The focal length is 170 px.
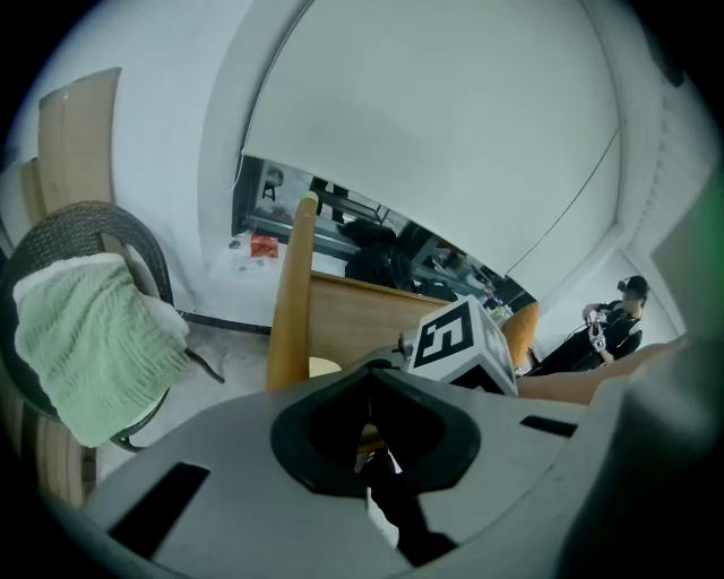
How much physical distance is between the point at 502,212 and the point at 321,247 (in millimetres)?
955

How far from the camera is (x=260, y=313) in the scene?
25.87 inches

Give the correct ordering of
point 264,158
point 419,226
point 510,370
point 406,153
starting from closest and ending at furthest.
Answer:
1. point 510,370
2. point 264,158
3. point 406,153
4. point 419,226

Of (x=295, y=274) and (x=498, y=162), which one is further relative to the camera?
(x=498, y=162)

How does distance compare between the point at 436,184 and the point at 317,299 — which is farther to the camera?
the point at 436,184

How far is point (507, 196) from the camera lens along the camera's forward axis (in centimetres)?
64.1

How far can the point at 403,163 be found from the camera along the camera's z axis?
50.8cm

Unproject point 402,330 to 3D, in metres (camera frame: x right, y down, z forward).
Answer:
(0.077, 0.094, 0.357)

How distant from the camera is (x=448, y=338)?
0.379 ft

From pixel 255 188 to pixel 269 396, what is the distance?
90.9 centimetres

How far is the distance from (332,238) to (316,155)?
18.60 inches

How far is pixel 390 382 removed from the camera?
0.277 feet

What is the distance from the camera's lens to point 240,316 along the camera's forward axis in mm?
648

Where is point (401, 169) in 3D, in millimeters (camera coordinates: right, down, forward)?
(121, -414, 522)

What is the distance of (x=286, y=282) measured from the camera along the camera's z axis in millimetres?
139

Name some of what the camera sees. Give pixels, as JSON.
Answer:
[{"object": "person", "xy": [617, 321]}]

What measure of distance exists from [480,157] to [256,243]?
0.993m

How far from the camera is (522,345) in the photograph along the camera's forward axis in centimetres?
79.6
